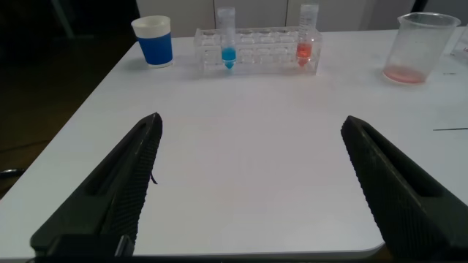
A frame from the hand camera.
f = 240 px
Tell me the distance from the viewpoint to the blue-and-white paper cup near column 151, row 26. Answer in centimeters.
Around 45.3 cm.
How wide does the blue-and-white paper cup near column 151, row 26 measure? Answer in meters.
Around 0.065 m.
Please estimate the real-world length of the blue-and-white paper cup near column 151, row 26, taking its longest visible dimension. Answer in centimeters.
Around 10.7 cm.
